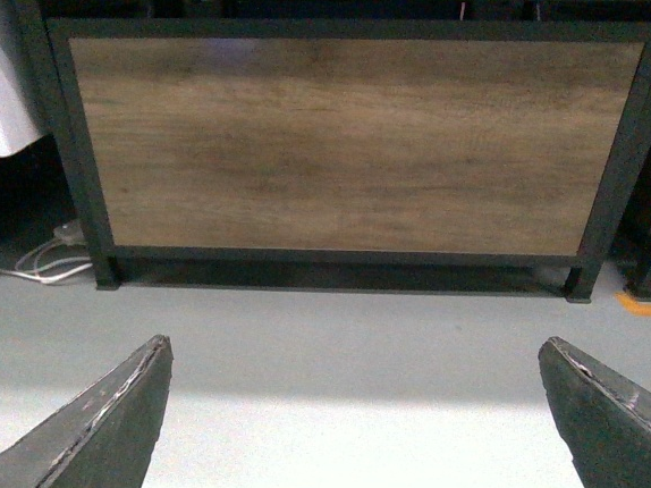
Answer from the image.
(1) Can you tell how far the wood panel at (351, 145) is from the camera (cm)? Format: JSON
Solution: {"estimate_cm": 80}
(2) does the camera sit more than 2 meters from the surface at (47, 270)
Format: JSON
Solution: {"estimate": false}
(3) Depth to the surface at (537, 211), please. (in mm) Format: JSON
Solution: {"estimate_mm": 863}
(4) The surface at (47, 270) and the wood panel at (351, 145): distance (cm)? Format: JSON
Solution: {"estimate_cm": 79}
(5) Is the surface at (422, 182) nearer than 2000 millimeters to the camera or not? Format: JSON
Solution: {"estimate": true}
